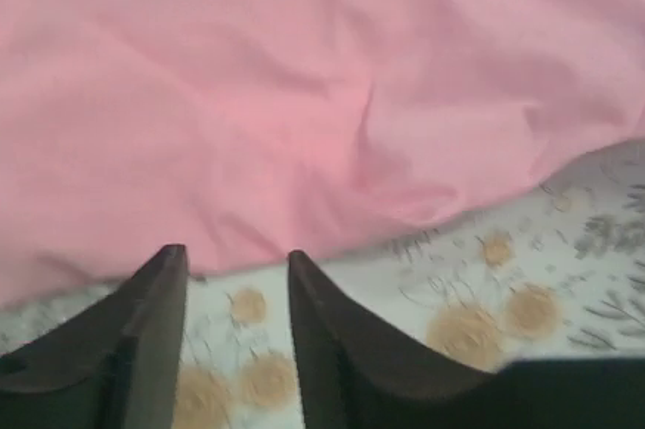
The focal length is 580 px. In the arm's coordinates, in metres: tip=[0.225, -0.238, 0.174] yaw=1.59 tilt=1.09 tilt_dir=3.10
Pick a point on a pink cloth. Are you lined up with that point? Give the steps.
Pink cloth: pixel (50, 75)
Going straight down, the gripper lands at: (202, 288)
Error right in the image ~ -0.086 m
Error up in the image ~ 0.117 m
Image right, in the arm's axes = (cos(yaw), sin(yaw)) = (cos(1.59), sin(1.59)) = (-0.019, 1.000)
Image up, in the arm's axes = (-sin(yaw), cos(yaw)) = (-1.000, -0.019)
Move = error right * image right + error up * image up = -0.086 * (-0.019, 1.000) + 0.117 * (-1.000, -0.019) = (-0.115, -0.088) m
New position = tip + move = (0.225, -0.238) + (-0.115, -0.088) = (0.110, -0.326) m
Length of the move = sqrt((-0.115)**2 + (-0.088)**2) = 0.145 m
Lined up (within 0.02 m)? 0.145 >= 0.02, so no
